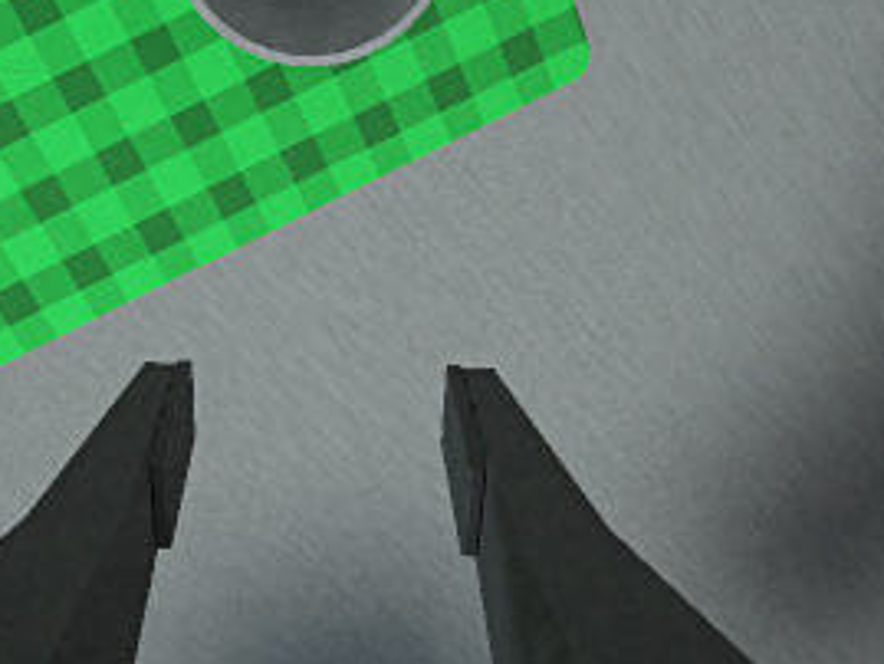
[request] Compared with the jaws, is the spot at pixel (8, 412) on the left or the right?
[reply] left
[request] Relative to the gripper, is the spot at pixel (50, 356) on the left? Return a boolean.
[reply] true
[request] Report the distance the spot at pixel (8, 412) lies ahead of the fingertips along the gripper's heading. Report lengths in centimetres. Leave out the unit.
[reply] 22.3
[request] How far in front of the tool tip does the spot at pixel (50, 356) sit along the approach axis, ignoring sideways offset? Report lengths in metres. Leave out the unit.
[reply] 0.229
